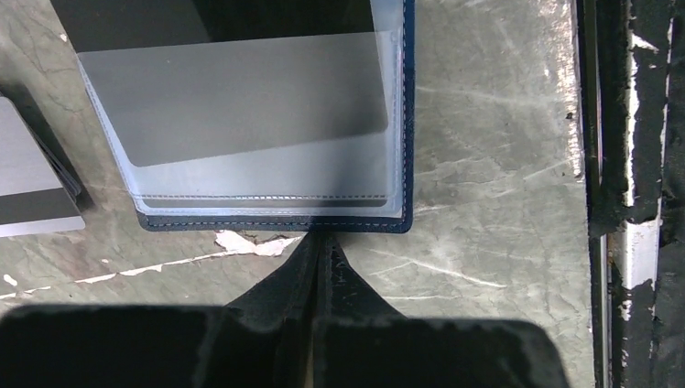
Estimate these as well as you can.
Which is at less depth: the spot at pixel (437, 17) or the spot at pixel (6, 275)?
the spot at pixel (437, 17)
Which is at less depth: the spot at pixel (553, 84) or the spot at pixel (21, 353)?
the spot at pixel (21, 353)
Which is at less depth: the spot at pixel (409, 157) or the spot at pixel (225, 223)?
the spot at pixel (409, 157)
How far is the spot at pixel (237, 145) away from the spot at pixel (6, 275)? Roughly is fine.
6 inches
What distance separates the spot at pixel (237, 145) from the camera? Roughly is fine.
5 inches
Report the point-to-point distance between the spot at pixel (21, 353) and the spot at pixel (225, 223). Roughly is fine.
5 inches
